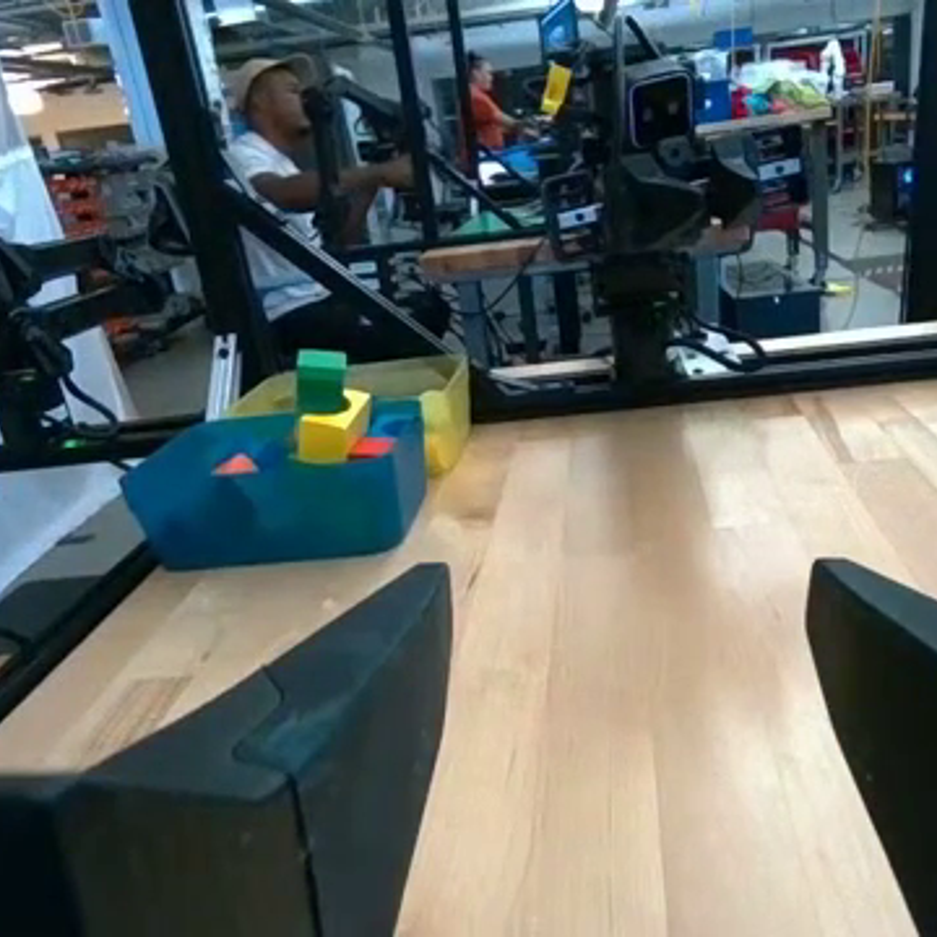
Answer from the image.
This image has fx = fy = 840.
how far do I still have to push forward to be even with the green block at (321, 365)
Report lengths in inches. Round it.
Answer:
Around 16 in
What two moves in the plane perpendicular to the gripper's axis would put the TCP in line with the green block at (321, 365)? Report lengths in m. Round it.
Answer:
Left by 0.14 m and down by 0.06 m
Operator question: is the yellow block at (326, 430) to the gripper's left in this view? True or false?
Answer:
True
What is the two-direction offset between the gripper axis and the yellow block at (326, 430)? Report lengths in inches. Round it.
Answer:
Left by 5 in and down by 4 in
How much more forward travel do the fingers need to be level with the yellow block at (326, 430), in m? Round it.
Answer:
Around 0.38 m
